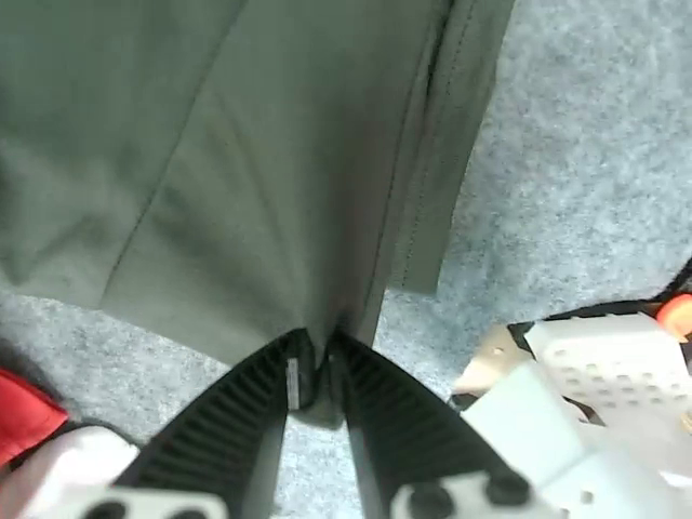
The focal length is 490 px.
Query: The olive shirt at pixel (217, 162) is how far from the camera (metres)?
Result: About 0.159 metres.
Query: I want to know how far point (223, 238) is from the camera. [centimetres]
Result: About 16.9 centimetres.
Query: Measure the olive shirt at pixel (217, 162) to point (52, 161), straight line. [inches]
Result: About 2.0 inches.
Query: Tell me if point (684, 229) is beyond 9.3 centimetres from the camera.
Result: Yes.
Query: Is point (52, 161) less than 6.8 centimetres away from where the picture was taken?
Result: No.
